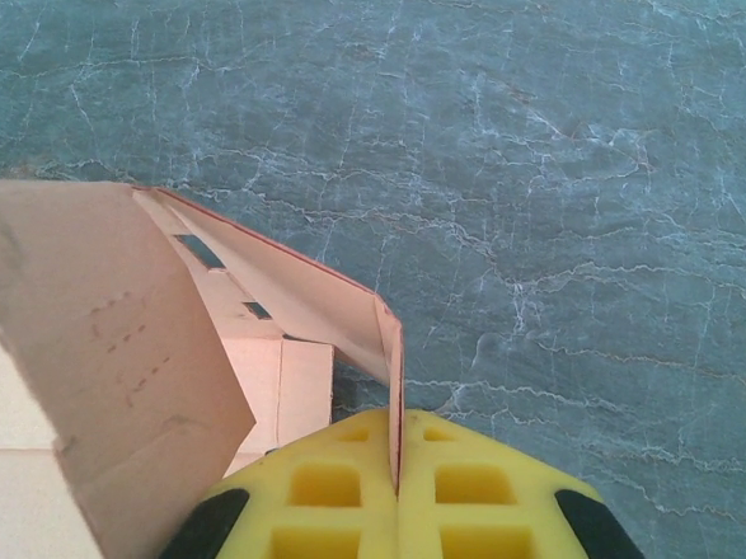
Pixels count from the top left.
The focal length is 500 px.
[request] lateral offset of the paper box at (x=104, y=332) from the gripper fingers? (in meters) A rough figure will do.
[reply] 0.04m left, approximately.
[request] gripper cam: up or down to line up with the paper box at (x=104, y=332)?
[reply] Up, toward the paper box at (x=104, y=332).
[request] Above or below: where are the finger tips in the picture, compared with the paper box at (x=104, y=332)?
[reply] The finger tips appear below the paper box at (x=104, y=332) in the picture.
